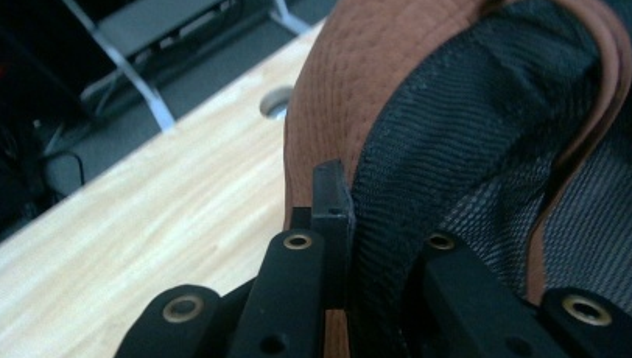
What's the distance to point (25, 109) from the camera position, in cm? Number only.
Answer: 154.0
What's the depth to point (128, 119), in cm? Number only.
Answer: 160.3
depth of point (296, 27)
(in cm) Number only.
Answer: 165.1
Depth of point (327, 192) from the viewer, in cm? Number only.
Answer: 9.0
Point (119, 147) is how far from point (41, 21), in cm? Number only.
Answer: 53.4
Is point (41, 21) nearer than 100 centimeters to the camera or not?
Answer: No
